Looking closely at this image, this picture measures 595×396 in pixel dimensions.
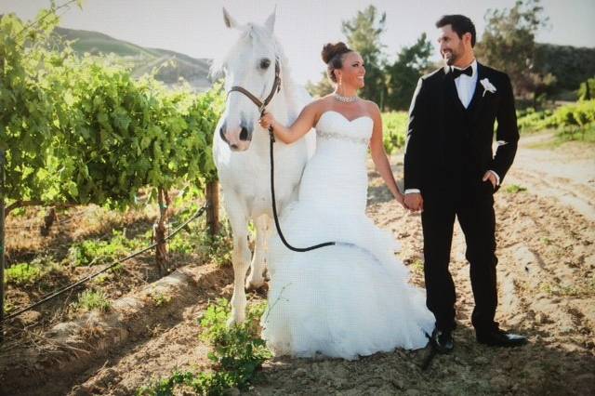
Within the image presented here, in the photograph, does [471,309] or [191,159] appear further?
[191,159]

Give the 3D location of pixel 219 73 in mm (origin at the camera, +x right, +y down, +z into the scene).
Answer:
(-613, -979, 3297)

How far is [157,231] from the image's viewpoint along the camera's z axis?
5.45m

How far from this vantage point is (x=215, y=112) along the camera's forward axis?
6.21 meters

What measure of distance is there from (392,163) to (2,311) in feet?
51.2

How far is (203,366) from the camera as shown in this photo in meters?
3.00

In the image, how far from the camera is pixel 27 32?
3135 millimetres

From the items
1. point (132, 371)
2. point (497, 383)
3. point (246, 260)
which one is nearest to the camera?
point (497, 383)

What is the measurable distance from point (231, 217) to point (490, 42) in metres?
49.9

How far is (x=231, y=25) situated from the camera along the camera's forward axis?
11.0 feet

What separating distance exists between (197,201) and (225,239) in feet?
10.1

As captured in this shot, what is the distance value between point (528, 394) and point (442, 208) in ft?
4.22

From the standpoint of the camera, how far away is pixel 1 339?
3.47 metres

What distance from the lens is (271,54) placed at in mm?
3154

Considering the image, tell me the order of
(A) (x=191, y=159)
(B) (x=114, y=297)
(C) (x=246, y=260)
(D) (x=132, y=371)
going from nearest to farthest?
(D) (x=132, y=371) < (C) (x=246, y=260) < (B) (x=114, y=297) < (A) (x=191, y=159)

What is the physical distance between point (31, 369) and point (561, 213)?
7092 mm

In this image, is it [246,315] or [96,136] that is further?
[96,136]

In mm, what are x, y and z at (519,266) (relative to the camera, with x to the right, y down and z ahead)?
(2523, 778, 4754)

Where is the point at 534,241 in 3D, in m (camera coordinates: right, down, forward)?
(3.08, 0.56, 5.44)

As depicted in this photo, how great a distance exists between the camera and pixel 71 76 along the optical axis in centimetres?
385

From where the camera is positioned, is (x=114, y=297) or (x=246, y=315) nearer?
(x=246, y=315)

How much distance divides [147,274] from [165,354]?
201 centimetres

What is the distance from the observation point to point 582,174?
404 inches
